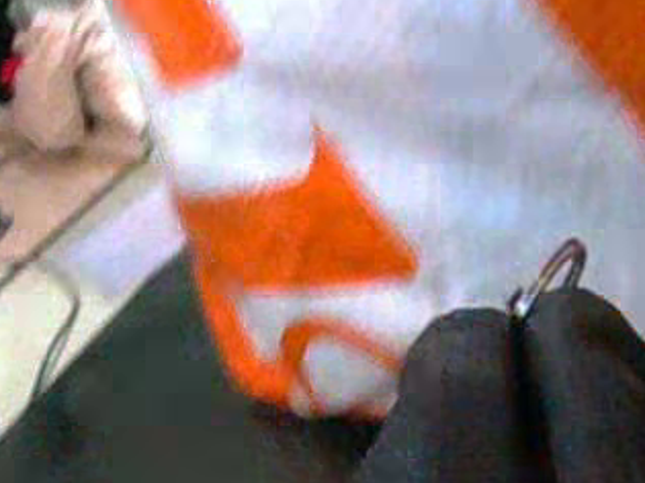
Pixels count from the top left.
> What's the depth of point (175, 463) in this frame?
309 mm.
> Is point (410, 111) or is point (46, 277) the farther one from the camera?
Point (46, 277).
> Please report the distance between the lens and point (521, 193).
182 mm.
> Which object has the greater depth, point (205, 62) or point (119, 285)?
Point (119, 285).
> What is the distance between the camera and point (435, 469)?
62 mm.
> How far is point (119, 285) away from point (46, 277)?
46 mm.
> How far are point (175, 463) and point (410, 111) from each other?
181 mm.
